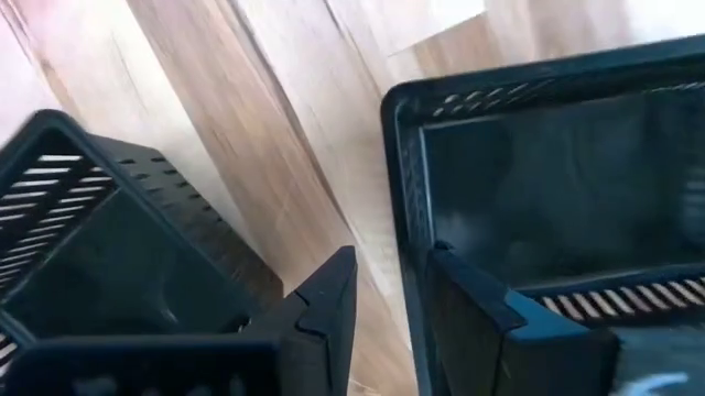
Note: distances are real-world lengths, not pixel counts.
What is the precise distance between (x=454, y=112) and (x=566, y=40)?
0.193 feet

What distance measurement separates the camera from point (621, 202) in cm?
16.0

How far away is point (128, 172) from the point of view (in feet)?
0.382

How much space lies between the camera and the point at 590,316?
6.24 inches

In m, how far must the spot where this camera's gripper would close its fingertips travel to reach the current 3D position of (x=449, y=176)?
0.065

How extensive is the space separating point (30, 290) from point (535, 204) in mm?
253

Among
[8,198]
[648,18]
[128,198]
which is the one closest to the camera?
[8,198]

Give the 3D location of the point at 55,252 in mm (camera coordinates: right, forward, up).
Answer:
(-149, 174, -26)

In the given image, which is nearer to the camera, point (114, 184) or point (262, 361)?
point (262, 361)

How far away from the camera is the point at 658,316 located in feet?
0.511

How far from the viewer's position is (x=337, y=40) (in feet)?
0.484

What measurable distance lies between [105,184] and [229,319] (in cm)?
8.6

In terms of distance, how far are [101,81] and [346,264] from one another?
0.474 feet

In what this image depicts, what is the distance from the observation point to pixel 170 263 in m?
0.174

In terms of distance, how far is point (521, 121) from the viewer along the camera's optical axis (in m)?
0.152

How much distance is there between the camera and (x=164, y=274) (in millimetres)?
176

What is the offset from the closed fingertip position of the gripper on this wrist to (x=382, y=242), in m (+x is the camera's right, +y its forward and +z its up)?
(0.002, 0.063, -0.002)

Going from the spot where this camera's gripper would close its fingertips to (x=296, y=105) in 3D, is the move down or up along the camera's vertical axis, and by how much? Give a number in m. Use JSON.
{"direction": "up", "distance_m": 0.059}

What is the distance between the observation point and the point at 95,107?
0.517 ft

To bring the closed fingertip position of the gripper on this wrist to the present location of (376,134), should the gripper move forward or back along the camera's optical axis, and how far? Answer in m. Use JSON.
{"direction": "forward", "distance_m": 0.048}

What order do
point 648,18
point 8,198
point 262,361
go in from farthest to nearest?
point 648,18
point 8,198
point 262,361

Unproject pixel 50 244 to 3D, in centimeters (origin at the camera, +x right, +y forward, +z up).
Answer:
(-14.6, 16.8, -2.2)

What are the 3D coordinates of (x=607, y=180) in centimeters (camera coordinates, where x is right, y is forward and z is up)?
(11.1, 15.7, 0.8)

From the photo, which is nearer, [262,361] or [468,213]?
[262,361]

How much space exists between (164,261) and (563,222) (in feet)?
0.625

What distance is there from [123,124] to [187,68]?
0.040 metres

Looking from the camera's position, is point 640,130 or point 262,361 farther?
point 640,130
